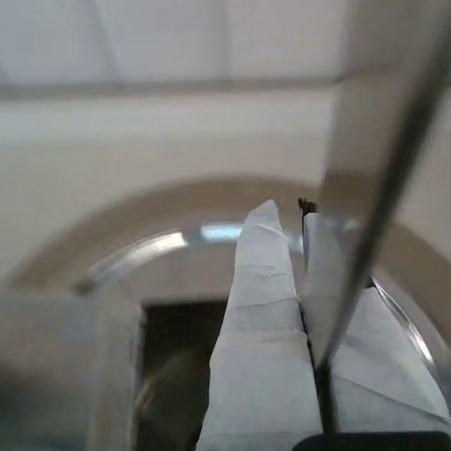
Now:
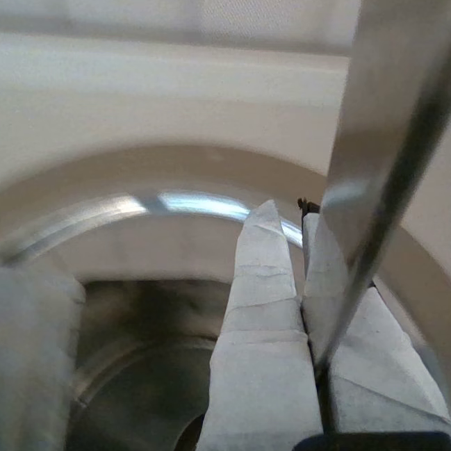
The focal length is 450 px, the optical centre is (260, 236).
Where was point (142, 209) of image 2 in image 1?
[191, 241]
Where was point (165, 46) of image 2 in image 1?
[203, 96]
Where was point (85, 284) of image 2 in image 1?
[147, 308]
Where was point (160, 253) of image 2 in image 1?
[208, 278]
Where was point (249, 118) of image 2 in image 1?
[280, 152]
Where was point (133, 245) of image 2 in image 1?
[184, 273]
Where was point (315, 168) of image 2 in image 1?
hidden
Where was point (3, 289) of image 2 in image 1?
[81, 315]
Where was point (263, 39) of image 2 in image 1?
[289, 78]
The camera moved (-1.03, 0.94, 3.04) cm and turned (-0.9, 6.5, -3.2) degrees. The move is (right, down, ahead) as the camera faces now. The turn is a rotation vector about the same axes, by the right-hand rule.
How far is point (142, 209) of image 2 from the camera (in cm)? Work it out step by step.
Match in image 1: (191, 241)
Lens distortion: small
Without the rotation = (191, 241) rotated by (0.9, -6.5, 3.2) degrees = (138, 229)
Disparity in y = 229 - 209 = 20 px
Pixels from centre = 229 - 236 = -7 px
Depth = (focal length · move down - pixels from centre · move ahead) / disparity = (450 · 0.94 - (-7) · 3.04) / 20 = (423 - (-21.28)) / 20 = 444.28 / 20 = 22.2 cm
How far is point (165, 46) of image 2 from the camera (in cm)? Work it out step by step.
Match in image 1: (203, 96)
Lens distortion: small
Without the rotation = (203, 96) rotated by (0.9, -6.5, 3.2) degrees = (158, 81)
Disparity in y = 81 - 46 = 35 px
Pixels from centre = 81 - 236 = -155 px
Depth = (focal length · move down - pixels from centre · move ahead) / disparity = (450 · 0.94 - (-155) · 3.04) / 35 = (423 - (-471.2)) / 35 = 894.2 / 35 = 25.5 cm
